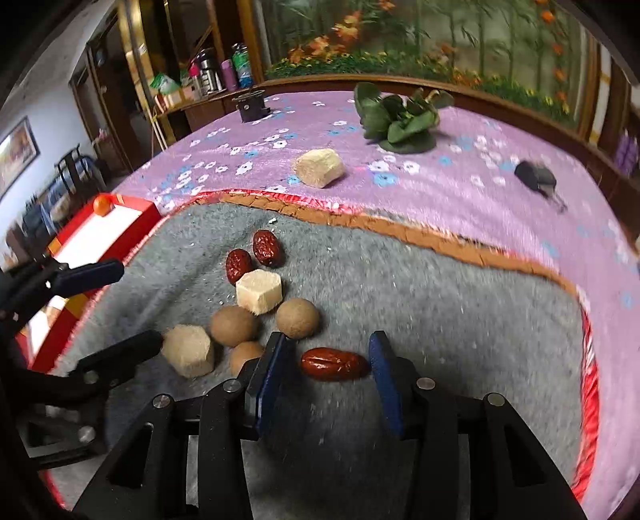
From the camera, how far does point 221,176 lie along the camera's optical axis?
272 mm

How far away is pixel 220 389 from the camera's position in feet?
0.240

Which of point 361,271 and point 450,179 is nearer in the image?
point 361,271

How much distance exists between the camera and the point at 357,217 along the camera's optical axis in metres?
0.177

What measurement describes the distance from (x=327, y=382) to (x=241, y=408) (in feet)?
0.178

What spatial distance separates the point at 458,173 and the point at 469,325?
0.189m

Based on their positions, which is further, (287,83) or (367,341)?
(287,83)

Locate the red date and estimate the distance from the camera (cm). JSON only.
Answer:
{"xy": [335, 364], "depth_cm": 10.9}

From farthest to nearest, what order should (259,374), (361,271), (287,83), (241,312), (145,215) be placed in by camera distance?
(287,83) > (145,215) > (361,271) > (241,312) > (259,374)

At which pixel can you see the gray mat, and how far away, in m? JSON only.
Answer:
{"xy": [460, 319], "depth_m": 0.125}

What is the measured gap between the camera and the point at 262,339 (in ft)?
0.429

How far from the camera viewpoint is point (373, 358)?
0.108 metres

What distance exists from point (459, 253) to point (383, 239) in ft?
0.173

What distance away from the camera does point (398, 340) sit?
124 mm

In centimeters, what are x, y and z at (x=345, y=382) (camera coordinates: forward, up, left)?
(11.4, -5.3, -1.0)

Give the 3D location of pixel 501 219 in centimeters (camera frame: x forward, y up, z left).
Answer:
(17.6, 5.0, -15.7)

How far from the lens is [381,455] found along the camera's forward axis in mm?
89

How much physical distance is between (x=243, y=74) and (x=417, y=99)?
4.633 ft

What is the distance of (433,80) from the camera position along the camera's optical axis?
800 mm
